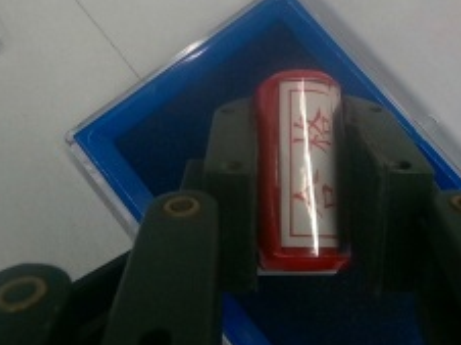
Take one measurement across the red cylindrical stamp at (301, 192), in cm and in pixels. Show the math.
True size ≈ 4.0 cm
Endpoints: (298, 70), (304, 270)
Size in pixels = √((304 − 298)² + (270 − 70)²) = 200 px
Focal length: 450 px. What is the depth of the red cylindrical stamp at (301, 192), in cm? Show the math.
Depth = focal length × true size ÷ size in pixels = 450 × 4.0 ÷ 200 = 9.0 cm
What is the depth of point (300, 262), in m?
0.083
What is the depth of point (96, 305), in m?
0.064
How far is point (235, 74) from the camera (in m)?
0.139
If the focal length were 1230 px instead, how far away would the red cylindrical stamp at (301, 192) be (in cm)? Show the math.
Depth = focal length × true size ÷ size in pixels = 1230 × 4.0 ÷ 200 = 24.6 cm
